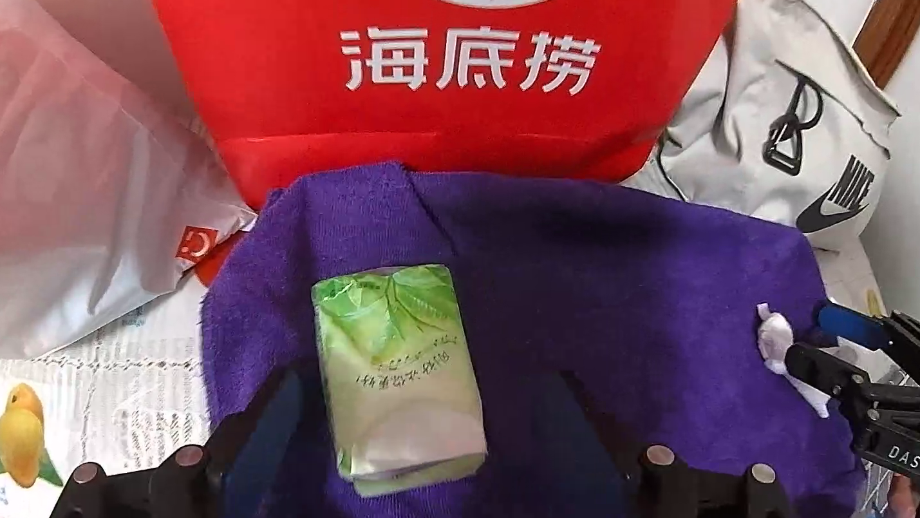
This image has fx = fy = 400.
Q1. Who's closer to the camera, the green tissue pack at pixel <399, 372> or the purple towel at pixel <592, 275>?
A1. the green tissue pack

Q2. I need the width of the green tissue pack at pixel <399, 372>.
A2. 5.3 centimeters

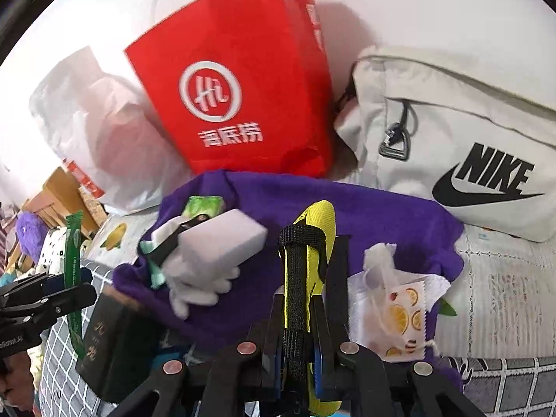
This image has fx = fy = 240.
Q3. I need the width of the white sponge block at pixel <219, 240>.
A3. 5.6 centimeters

